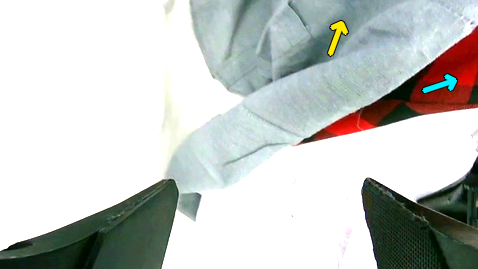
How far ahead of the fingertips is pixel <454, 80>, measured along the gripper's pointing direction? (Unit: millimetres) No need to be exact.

The axial distance from the jaws to pixel <454, 80> is 83 millimeters.

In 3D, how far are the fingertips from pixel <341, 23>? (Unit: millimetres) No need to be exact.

Pixel <341, 23> is located 138 millimeters from the end effector's fingertips.

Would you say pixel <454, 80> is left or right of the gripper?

To grasp pixel <454, 80>, the jaws have to slide right.

